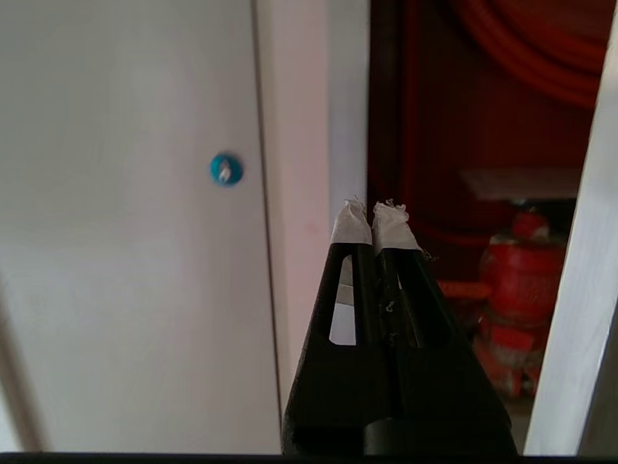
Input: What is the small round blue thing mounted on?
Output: the pale panel on the left
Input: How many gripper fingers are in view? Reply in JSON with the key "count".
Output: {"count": 2}
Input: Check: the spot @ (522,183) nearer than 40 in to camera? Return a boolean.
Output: True
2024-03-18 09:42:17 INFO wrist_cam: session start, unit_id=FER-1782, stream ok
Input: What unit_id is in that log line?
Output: The unit_id is FER-1782.
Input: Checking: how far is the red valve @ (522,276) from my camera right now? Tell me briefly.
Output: Roughly 18 in from the viewpoint.
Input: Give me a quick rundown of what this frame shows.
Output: A black gripper with pale wrapped tips points at a white frame, with a light panel on the left and an open red-lined cabinet holding a red hose and red fittings on the right.
